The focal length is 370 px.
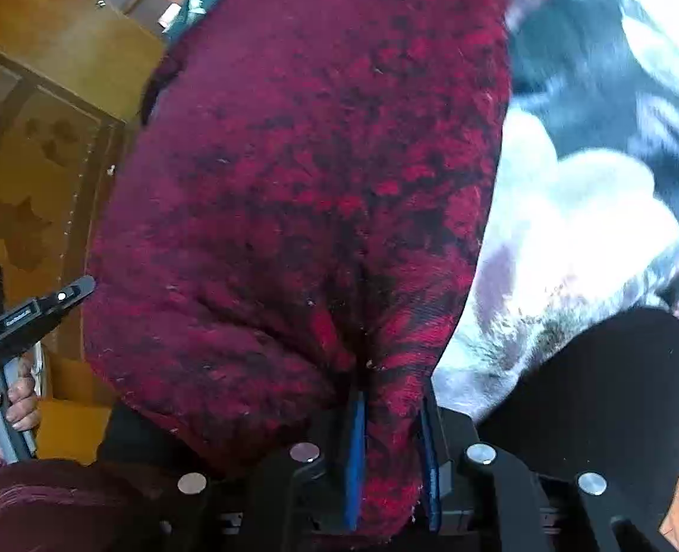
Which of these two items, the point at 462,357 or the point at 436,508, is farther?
the point at 462,357

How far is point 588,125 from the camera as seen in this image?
14.6 centimetres

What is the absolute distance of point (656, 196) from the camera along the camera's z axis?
0.136 m

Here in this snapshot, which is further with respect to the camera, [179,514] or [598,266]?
[598,266]

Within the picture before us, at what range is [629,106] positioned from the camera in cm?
13.5

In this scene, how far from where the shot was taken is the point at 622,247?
151 mm

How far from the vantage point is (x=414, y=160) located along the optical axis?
0.122 m

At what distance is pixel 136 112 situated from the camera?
100.49 inches

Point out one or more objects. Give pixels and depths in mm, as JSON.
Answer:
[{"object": "printed cloth", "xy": [644, 135], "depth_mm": 133}]

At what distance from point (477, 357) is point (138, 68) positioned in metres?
3.108

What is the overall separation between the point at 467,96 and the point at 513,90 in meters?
0.062

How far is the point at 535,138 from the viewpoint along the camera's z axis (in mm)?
157

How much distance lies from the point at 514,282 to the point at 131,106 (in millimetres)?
3312

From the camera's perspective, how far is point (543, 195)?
155mm

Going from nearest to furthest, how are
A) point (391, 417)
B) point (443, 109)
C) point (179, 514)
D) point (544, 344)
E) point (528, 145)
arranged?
point (179, 514)
point (391, 417)
point (443, 109)
point (528, 145)
point (544, 344)

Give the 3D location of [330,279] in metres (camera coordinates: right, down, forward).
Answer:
(-0.003, 0.001, 0.122)

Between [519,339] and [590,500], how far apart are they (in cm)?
14.8

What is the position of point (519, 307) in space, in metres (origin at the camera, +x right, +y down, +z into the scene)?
(0.096, 0.017, 0.178)
